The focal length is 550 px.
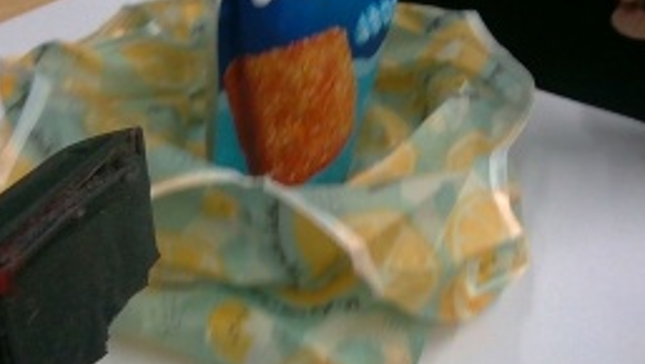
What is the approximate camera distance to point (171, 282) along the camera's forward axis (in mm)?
233

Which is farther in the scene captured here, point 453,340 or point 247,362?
point 453,340

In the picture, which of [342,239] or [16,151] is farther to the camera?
[16,151]

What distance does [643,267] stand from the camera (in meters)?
0.306

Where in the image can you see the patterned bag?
[325,249]

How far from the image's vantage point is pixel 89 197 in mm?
68

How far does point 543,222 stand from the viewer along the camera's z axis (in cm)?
32.5

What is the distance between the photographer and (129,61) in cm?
32.7

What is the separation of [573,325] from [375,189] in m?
0.136

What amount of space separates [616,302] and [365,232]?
170mm

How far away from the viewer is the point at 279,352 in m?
0.213

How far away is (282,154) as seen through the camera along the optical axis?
0.875 ft

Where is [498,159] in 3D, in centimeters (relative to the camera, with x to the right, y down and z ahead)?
(8.0, -1.0, 24.3)

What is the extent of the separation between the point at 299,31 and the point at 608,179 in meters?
0.257

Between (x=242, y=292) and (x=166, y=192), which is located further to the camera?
(x=242, y=292)

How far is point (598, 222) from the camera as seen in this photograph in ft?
1.088

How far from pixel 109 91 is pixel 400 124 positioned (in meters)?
0.175

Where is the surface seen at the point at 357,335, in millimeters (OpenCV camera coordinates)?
(14, 59, 218)
